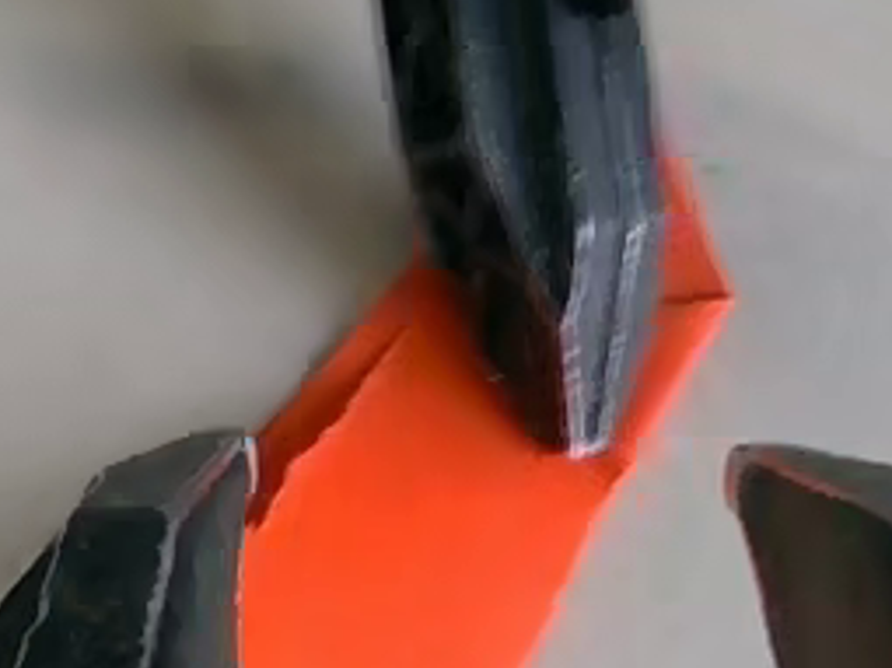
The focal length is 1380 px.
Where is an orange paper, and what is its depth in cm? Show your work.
Location: (418, 533)
Opposite edges: (263, 433), (558, 593)
Size in pixels = √((558 − 263)² + (593 − 433)²) = 336 px
Actual size ≈ 3.9 cm
Distance = focal length × actual size ÷ size in pixels = 1380 × 3.9 ÷ 336 = 16.0 cm
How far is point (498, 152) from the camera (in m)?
0.157
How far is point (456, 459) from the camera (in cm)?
16.4
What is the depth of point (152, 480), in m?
0.085
